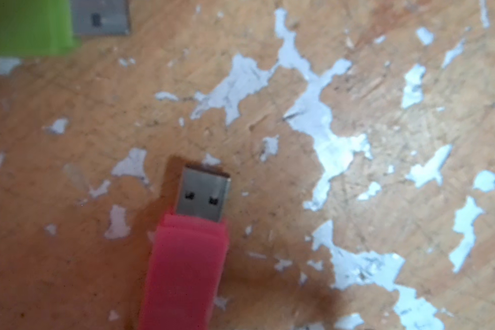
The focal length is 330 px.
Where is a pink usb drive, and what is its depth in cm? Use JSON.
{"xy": [181, 281], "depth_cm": 8.3}
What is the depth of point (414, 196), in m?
0.094
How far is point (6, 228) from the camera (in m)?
0.084
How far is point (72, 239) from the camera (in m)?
0.087
